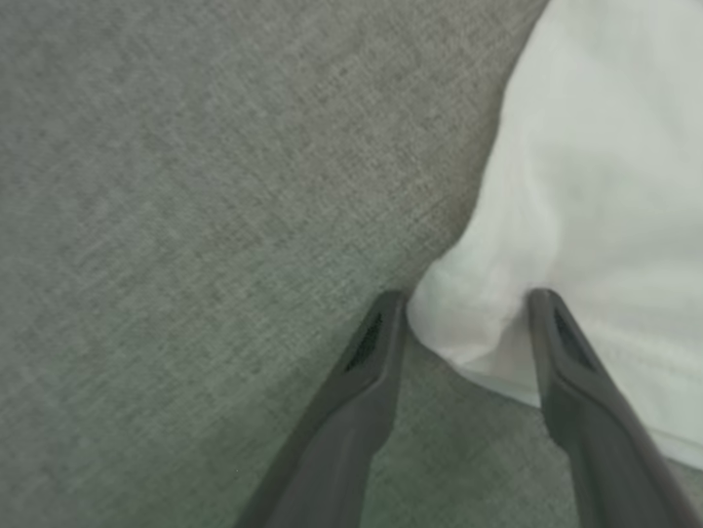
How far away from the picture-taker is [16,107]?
0.343 ft

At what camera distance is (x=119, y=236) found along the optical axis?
10.2 cm

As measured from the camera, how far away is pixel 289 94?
0.098 meters

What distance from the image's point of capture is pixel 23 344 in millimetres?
105

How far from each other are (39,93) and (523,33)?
0.095 meters

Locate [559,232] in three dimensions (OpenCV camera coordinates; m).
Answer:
(0.043, -0.007, 0.095)

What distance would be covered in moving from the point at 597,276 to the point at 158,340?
0.090 meters

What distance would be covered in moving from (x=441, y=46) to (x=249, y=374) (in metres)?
0.075

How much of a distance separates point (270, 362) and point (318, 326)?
0.012 meters

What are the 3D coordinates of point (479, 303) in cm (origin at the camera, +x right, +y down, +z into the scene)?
(2.6, 0.8, 9.4)

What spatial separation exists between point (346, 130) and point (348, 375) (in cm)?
4.7

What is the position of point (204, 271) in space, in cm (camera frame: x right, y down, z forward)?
(-2.8, 0.2, 10.0)

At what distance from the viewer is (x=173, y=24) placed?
101 mm

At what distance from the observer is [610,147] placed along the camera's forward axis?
0.087 metres

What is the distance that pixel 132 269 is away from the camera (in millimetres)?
102

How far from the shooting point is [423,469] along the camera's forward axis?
3.78 inches

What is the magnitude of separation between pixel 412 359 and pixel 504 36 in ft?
0.222

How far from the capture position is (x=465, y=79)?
0.306ft
